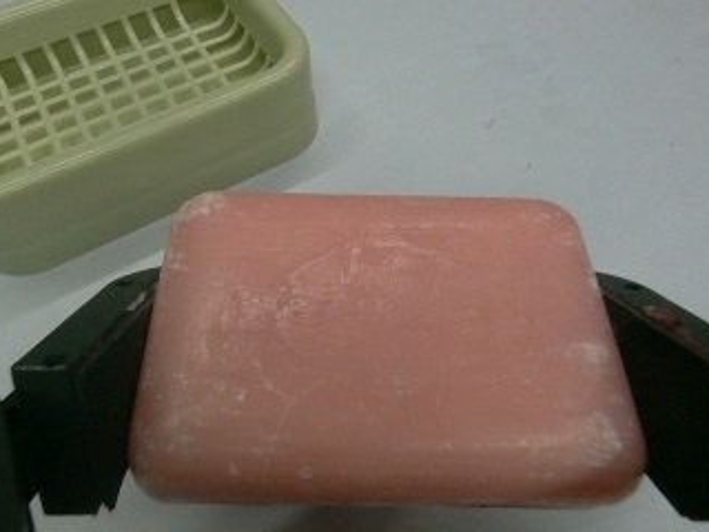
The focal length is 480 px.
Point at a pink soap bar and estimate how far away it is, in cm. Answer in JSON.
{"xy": [384, 369], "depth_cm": 6.4}
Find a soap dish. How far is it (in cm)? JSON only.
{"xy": [85, 109], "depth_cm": 16.2}
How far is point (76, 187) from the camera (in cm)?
13.4
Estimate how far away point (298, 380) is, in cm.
6.3
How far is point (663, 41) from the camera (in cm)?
19.7
